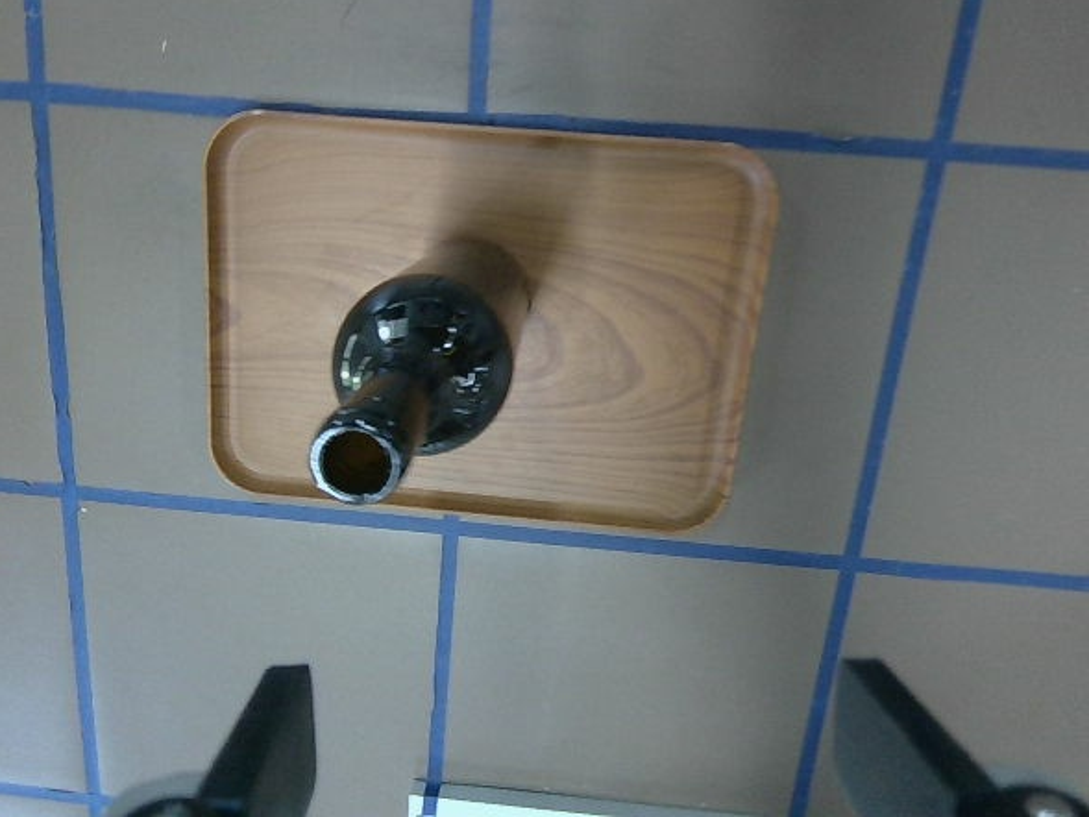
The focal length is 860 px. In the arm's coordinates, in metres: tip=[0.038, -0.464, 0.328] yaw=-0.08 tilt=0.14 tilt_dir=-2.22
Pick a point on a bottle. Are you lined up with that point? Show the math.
Bottle: at (426, 344)
Where the gripper would land: (571, 341)
Error right in the image ≈ -0.052 m
Error up in the image ≈ 0.034 m
Image right, in the arm's axes = (cos(yaw), sin(yaw)) = (cos(-0.08), sin(-0.08)) = (0.997, -0.080)
Image up, in the arm's axes = (-sin(yaw), cos(yaw)) = (0.080, 0.997)
Move = error right × image right + error up × image up = -0.052 × (0.997, -0.080) + 0.034 × (0.080, 0.997) = (-0.049, 0.038) m
Target = tip + move = (0.038, -0.464) + (-0.049, 0.038) = (-0.011, -0.426) m
Distance to move = √((-0.049)² + 0.038²) = 0.062 m
Lined up (within 0.02 m)? 0.062 ≥ 0.02, so no
